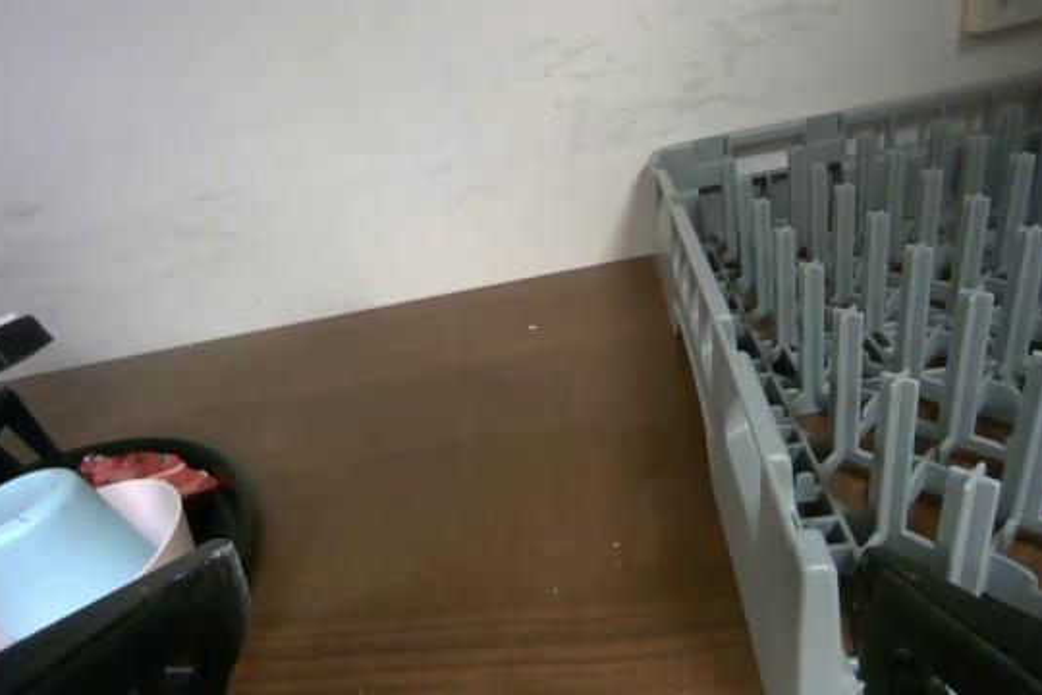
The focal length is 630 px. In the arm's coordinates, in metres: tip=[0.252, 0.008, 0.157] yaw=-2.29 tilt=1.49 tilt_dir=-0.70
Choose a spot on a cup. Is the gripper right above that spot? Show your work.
Cup: pixel (45, 549)
Going straight down, the gripper lands: below the image
Offset right in the image ≈ -0.263 m
Offset up in the image ≈ 0.141 m
Image right, in the arm's axes = (cos(yaw), sin(yaw)) = (cos(-2.29), sin(-2.29)) = (-0.659, -0.752)
Image up, in the arm's axes = (-sin(yaw), cos(yaw)) = (0.752, -0.659)
Move = offset right × image right + offset up × image up = -0.263 × (-0.659, -0.752) + 0.141 × (0.752, -0.659) = (0.279, 0.105) m
Goal = tip + move = (0.252, 0.008) + (0.279, 0.105) = (0.531, 0.113) m
Distance to move = √(0.279² + 0.105²) = 0.298 m
Lined up (within 0.02 m)? 0.298 ≥ 0.02, so no
